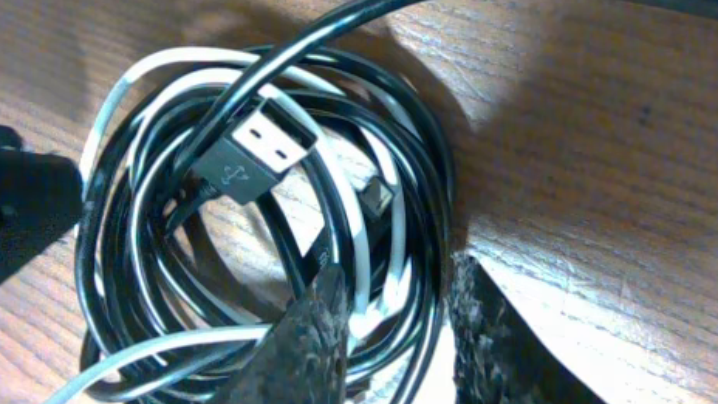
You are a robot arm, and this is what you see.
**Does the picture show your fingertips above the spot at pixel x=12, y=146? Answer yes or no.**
No.

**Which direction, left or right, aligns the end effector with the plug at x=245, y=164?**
left

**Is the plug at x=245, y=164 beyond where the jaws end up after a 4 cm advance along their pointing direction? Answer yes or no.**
No.

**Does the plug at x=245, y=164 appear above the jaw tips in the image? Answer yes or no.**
Yes.

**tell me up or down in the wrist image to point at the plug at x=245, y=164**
up

